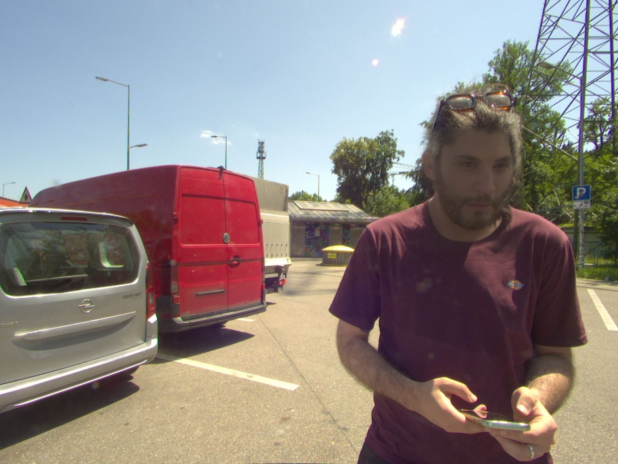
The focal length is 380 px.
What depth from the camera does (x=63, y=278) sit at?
297 cm

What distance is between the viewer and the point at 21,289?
8.94 feet

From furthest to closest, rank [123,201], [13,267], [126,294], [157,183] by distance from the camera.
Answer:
1. [123,201]
2. [157,183]
3. [126,294]
4. [13,267]

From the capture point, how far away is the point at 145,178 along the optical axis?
16.9 feet

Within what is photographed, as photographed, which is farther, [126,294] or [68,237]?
[126,294]

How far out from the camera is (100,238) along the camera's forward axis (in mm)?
3494

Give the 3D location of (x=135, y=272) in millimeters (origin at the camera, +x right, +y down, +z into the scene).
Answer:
(-1857, 393, 3669)

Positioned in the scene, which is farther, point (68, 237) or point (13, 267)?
point (68, 237)

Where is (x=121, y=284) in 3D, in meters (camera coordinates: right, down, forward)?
(-1.93, 0.48, 3.52)

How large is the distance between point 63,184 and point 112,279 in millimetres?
4301

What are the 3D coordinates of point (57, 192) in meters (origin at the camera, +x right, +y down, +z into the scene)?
(-4.83, -0.70, 6.62)

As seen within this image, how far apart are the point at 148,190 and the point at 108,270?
1.85 m

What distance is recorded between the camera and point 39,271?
9.52 ft

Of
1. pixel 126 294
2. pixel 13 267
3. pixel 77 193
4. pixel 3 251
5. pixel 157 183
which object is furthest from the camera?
pixel 77 193

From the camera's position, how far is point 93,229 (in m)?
3.37

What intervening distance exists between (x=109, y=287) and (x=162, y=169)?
2.11m

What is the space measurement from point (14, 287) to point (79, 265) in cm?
54

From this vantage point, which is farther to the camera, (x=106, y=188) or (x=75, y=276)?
(x=106, y=188)

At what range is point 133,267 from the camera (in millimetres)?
3762

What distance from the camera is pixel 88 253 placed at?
398cm

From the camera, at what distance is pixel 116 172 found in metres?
5.57

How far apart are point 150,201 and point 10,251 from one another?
2.24 metres

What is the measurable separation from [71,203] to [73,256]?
3.81 metres
